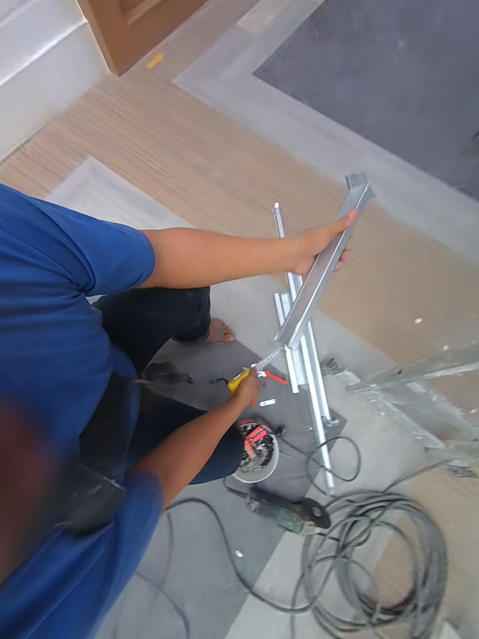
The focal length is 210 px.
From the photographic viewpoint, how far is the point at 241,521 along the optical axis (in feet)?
2.394

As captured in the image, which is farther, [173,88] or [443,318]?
[173,88]

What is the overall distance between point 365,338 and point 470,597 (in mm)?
826

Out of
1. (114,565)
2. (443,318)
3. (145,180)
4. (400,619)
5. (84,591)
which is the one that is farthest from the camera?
(145,180)

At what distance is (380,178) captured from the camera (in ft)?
3.926

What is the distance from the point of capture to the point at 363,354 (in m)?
0.843

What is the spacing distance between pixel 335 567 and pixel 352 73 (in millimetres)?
2188

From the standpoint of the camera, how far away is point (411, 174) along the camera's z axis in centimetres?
113.5

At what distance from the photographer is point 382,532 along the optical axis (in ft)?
2.319

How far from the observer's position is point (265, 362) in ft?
2.269

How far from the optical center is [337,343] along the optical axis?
2.969 ft

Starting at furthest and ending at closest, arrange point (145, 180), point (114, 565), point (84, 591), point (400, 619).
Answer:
point (145, 180) > point (400, 619) > point (114, 565) > point (84, 591)

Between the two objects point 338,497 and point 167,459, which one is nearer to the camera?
point 167,459

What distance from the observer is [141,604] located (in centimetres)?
66.7

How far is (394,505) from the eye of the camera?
28.19 inches

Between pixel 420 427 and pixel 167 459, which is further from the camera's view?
pixel 420 427

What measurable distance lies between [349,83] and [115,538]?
1926mm

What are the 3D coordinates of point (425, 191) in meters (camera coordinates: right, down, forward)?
(0.975, -0.672, 1.125)

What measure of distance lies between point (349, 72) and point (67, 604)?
1993 mm

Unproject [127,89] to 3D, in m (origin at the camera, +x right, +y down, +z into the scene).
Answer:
(-0.541, -1.106, 1.033)

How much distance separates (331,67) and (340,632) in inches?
93.44

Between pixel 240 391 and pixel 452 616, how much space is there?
98.1 centimetres

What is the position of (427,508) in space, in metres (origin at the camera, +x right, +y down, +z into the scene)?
(0.707, 0.711, 0.806)
